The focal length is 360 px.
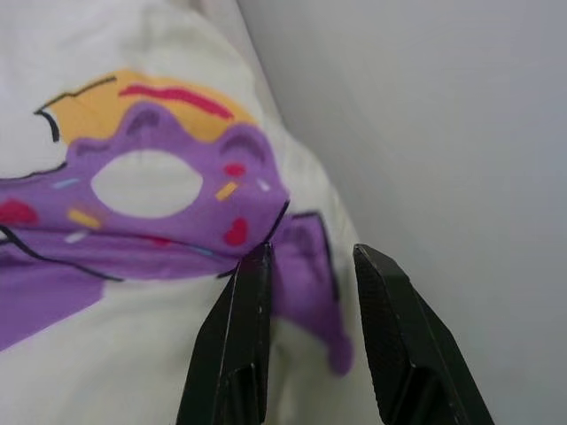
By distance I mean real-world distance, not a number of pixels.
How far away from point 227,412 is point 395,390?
3.5cm

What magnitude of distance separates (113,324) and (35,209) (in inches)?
1.60

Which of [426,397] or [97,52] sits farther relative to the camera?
[97,52]

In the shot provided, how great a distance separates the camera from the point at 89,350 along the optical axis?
97 mm

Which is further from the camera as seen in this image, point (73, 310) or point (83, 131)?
point (83, 131)

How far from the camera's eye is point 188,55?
16.5 centimetres

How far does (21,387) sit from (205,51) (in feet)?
0.483

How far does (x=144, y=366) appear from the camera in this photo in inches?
3.89

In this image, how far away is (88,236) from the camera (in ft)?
0.354

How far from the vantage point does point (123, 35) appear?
0.517 ft

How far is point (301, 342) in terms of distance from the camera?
4.26 inches

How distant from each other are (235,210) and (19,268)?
0.205ft

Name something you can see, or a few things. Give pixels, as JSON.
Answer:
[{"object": "plain pale wall", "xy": [443, 133]}]

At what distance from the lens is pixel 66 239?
107 millimetres

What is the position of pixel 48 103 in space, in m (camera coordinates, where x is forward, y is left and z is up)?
(0.134, 0.087, 0.040)

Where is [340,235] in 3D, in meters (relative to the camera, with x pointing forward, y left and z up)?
(0.122, -0.019, -0.008)

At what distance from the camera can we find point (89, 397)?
3.70 inches

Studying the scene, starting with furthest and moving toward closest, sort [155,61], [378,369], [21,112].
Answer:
[155,61] → [21,112] → [378,369]
